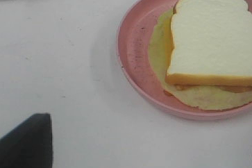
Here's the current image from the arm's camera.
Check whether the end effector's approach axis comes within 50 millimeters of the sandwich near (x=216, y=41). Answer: No.
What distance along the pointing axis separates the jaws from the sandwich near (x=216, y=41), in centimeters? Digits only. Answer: 26.8
